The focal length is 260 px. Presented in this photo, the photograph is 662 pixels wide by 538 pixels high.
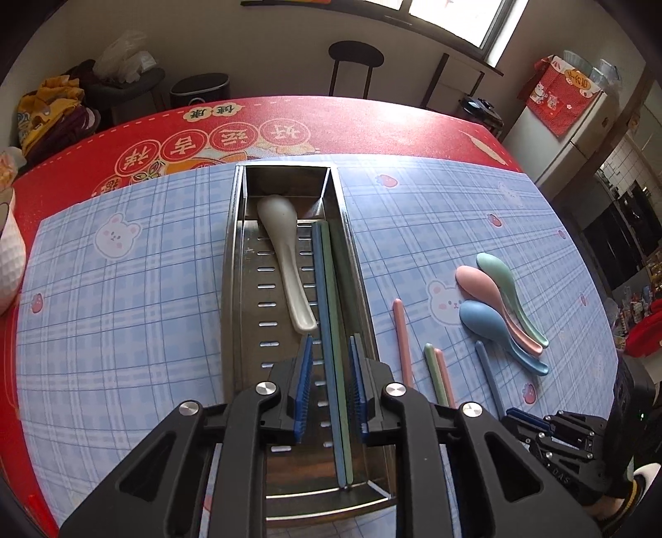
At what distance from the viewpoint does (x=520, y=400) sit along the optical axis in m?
0.194

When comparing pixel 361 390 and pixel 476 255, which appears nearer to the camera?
pixel 361 390

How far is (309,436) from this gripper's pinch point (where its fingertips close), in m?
0.086

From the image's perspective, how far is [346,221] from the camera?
0.203 meters

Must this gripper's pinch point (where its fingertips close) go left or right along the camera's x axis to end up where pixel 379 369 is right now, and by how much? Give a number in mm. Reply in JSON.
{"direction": "right", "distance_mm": 20}

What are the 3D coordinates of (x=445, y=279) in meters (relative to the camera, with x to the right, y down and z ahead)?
(0.121, 0.005, 0.247)

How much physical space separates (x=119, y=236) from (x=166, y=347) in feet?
0.442

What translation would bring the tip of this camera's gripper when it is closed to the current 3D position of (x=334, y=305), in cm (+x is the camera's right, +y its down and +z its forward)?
(0.5, -1.0, 7.4)

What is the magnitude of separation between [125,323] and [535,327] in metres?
0.445

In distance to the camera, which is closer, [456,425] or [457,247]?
[456,425]

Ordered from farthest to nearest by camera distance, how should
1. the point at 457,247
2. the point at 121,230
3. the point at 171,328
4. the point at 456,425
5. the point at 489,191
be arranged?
the point at 489,191
the point at 457,247
the point at 121,230
the point at 171,328
the point at 456,425

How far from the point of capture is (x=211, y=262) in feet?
0.675

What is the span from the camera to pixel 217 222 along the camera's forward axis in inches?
8.91

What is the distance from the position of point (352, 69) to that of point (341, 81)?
0.083 meters

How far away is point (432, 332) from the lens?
21.5 centimetres

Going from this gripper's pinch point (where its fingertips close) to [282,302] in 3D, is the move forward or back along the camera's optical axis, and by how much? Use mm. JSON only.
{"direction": "forward", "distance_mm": 71}

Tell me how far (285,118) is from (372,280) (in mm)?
292

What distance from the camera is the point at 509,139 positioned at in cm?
133.9

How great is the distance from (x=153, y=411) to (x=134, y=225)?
0.182m

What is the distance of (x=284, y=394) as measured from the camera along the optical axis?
0.078m

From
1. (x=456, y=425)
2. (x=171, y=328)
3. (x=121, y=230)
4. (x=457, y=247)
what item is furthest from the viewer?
(x=457, y=247)

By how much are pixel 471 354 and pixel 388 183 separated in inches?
8.70

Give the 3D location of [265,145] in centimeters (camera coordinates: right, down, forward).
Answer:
(-8.3, -17.0, 29.6)

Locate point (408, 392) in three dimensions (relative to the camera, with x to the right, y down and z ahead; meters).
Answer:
(0.027, 0.039, 0.075)

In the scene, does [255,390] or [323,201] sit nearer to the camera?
[255,390]

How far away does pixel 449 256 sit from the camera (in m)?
0.264

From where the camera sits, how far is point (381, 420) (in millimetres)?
68
